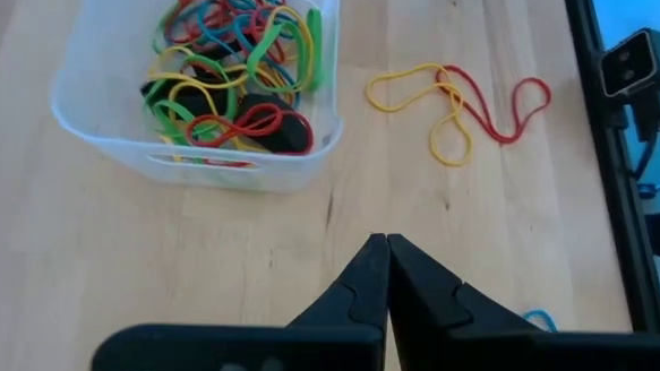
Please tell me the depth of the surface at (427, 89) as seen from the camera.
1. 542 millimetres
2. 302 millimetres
2
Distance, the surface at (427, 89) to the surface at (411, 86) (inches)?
0.5 inches
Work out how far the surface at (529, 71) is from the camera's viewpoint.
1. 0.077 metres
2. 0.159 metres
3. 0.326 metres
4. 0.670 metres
3
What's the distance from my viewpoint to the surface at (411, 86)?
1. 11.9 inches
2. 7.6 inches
1
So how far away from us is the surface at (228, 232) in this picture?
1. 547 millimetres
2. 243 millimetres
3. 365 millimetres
2
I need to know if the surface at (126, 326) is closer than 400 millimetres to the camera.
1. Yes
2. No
1
